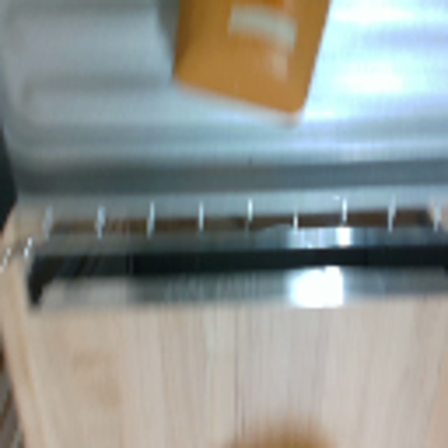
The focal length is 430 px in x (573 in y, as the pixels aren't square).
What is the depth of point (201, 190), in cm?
17.5
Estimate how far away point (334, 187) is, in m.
0.18
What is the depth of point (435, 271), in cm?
27.2
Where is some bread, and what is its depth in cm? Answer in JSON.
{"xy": [246, 50], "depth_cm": 13.3}
